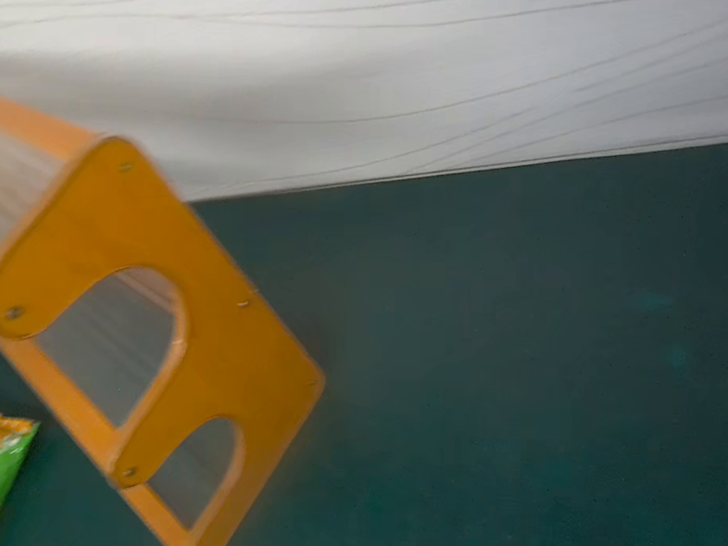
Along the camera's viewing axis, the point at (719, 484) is 39.0 centimetres out.
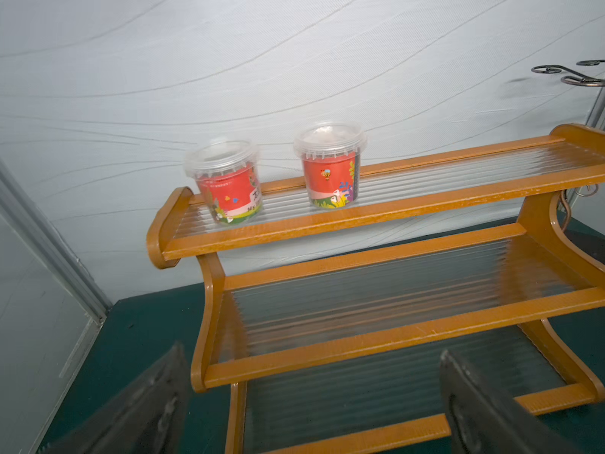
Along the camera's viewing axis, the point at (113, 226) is 53.9 centimetres out.
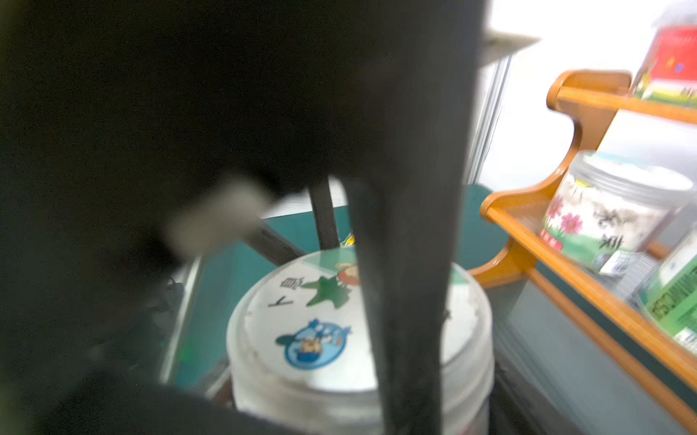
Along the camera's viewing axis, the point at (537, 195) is 32.4 centimetres out.
